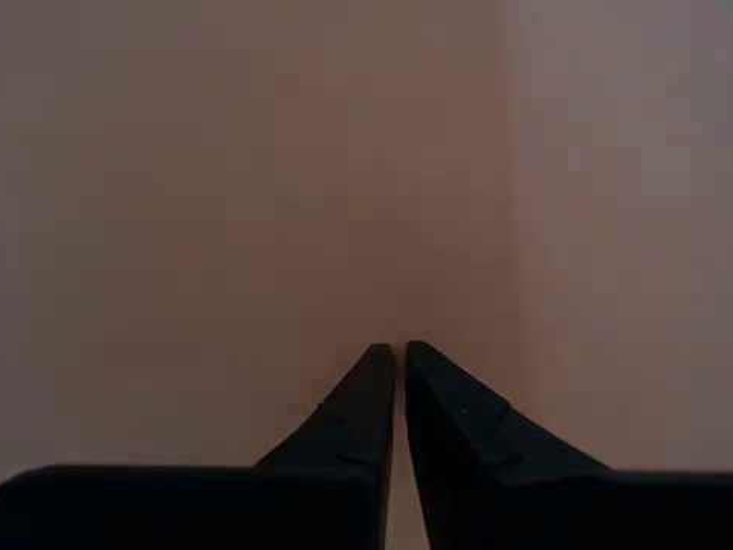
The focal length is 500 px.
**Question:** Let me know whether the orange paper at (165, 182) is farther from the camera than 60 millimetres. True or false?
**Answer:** true

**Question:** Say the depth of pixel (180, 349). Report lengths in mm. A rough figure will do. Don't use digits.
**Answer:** one hundred sixteen millimetres

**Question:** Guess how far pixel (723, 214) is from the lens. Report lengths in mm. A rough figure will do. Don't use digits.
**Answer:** one hundred twenty-three millimetres

